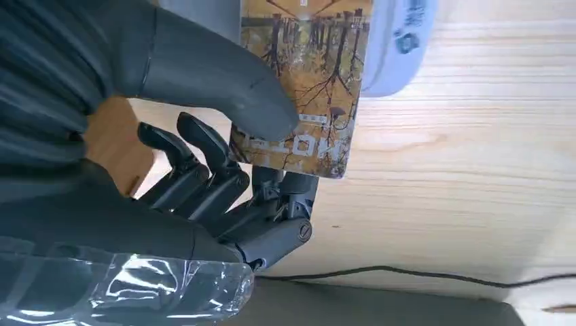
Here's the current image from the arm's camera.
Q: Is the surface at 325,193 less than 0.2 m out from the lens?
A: No.
